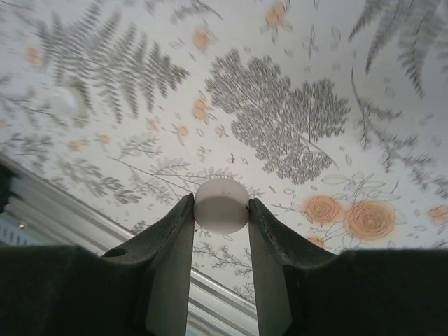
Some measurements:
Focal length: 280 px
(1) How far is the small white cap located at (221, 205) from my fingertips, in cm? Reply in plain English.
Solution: The small white cap located at (221, 205) lies roughly 1.0 cm from the fingertips.
